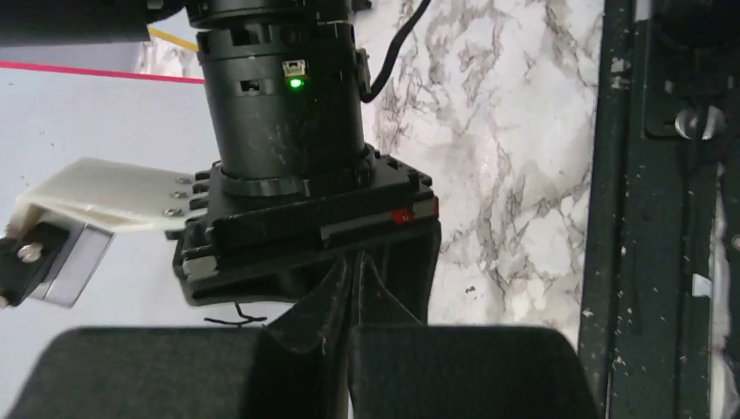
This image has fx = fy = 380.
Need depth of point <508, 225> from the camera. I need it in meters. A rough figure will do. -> ~0.35m
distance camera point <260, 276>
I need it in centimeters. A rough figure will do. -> ~13cm
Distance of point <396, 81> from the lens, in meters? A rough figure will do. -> ~0.43m
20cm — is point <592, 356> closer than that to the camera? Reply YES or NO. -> NO
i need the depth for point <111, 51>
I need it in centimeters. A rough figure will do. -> ~64cm
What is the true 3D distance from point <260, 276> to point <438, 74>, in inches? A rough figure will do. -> ~13in
